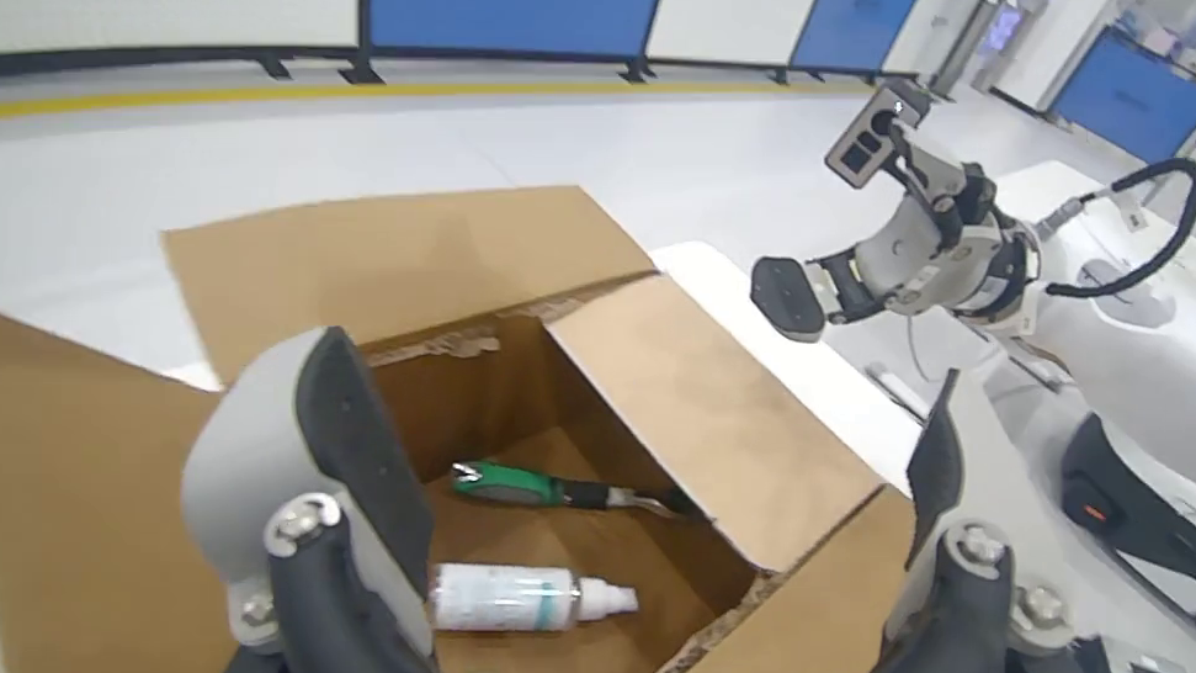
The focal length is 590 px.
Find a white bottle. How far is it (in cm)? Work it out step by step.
Pixel: (471, 595)
Opposite edges: (533, 568), (533, 630)
Apparent size = 630 - 568 = 62 px
True size: about 3.8 cm
Depth = focal length * true size / apparent size = 590 * 3.8 / 62 = 36.2 cm
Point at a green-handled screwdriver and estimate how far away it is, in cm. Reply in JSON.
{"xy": [499, 482], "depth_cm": 44.1}
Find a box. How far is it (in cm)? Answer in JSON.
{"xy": [515, 329], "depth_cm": 40.5}
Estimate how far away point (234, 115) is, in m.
1.86
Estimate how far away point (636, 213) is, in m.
2.19
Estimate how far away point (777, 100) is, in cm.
370.5
